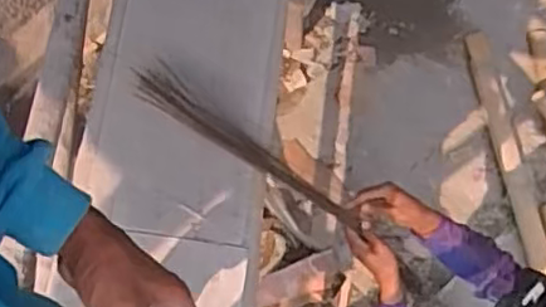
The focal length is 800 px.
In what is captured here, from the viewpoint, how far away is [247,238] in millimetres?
1418

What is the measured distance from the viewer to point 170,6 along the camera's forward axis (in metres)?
1.58

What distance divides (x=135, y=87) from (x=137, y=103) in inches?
1.28

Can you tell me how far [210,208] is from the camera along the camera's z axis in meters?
1.42

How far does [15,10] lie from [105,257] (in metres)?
2.44

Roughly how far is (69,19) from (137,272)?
1.09 m

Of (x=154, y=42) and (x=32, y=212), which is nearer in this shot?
(x=32, y=212)

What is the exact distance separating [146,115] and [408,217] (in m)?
0.52

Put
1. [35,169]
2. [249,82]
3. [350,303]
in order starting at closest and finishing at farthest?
[35,169], [249,82], [350,303]

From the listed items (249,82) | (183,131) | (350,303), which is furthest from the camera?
(350,303)

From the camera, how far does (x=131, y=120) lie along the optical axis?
1432 mm

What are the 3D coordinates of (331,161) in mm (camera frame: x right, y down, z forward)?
(204, 28, 2814)

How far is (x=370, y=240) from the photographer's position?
1.52 m

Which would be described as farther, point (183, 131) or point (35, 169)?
point (183, 131)

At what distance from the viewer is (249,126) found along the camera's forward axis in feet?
5.33

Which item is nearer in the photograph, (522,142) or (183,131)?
(183,131)

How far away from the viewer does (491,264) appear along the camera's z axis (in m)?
1.59

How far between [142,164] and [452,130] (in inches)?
67.69

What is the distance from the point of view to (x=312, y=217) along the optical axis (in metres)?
2.80

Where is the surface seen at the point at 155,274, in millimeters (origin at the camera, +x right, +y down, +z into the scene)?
(-80, 83, 545)

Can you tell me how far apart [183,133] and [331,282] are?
4.685 feet

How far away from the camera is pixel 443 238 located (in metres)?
1.58

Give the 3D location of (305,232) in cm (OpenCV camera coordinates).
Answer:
(11.2, 27.7, 283.3)
